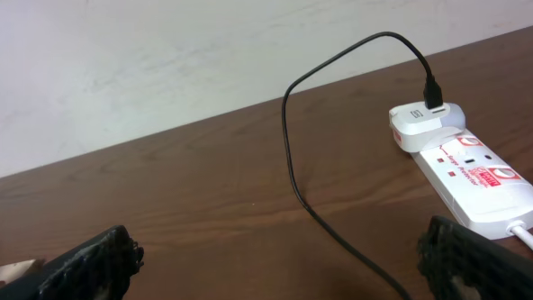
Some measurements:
1. From the wrist camera view, how far is the white adapter seen at <424, 127> from the fingertips? Give it in inches.
10.4 inches.
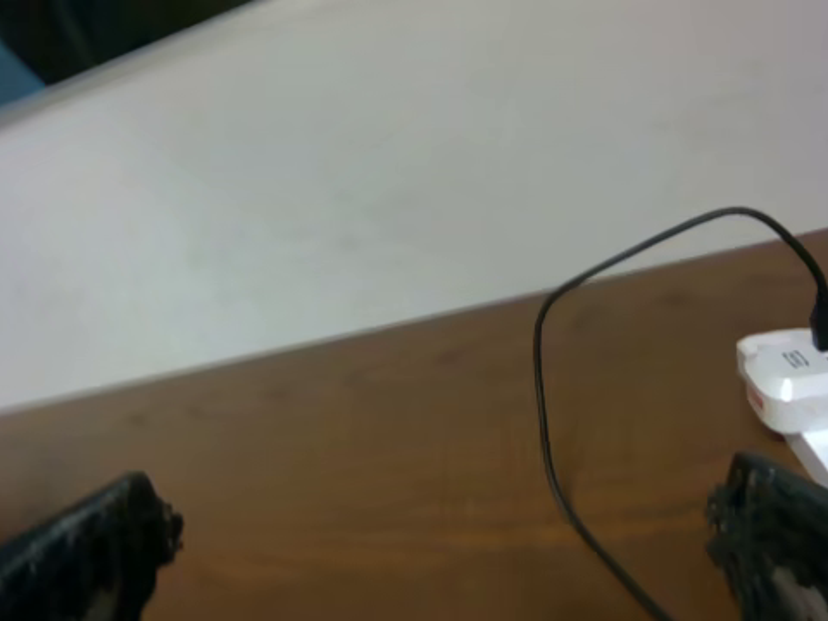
2. From the wrist camera view, how far is the white adapter seen at <813, 388> from the fingertips? Give it in inches.
11.5 inches.
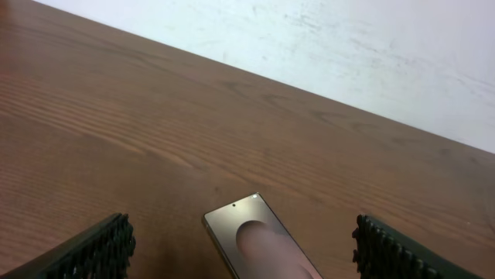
3. From the wrist camera view, how far is the phone from the fingertips? Give it in inches.
6.8 inches.
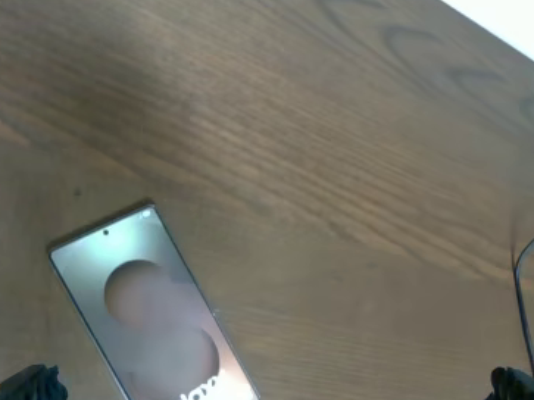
4. From the wrist camera view, how far is the phone from the fingertips? Give it in inches.
9.5 inches.
